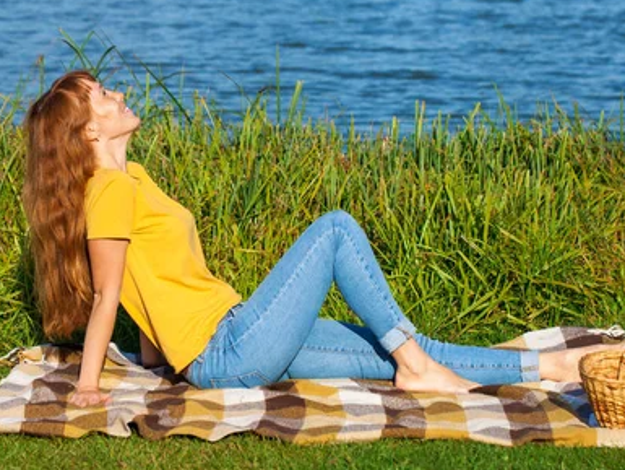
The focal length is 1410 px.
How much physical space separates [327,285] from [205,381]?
0.56 m

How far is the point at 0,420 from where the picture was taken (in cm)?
478

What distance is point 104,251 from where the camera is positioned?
4.84m

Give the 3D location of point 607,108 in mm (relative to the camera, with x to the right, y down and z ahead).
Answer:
(2939, -1259, 14092)

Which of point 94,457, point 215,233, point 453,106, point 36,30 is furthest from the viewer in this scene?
point 36,30

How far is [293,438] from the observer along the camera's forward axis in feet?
15.3

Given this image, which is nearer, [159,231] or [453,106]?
[159,231]

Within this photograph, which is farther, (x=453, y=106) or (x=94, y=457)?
(x=453, y=106)

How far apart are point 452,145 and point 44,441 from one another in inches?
123

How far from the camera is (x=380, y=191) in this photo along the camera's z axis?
6570 mm

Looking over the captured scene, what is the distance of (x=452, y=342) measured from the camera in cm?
606

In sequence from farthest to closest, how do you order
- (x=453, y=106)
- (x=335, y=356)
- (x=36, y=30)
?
(x=36, y=30), (x=453, y=106), (x=335, y=356)

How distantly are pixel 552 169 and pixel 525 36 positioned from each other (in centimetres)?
1228

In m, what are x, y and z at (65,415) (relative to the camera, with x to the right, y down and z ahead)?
(-0.85, 0.62, 4.81)

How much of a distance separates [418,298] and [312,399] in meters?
1.27

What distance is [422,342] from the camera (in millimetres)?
5377

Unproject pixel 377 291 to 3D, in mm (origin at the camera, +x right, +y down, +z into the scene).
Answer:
(236, 207, 5114)

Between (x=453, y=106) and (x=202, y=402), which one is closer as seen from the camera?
(x=202, y=402)

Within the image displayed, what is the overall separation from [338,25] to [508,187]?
13.7 metres

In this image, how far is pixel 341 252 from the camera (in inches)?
200

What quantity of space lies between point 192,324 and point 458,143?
242 centimetres

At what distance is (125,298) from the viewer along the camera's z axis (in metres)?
5.07

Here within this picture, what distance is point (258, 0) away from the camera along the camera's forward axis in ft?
73.5
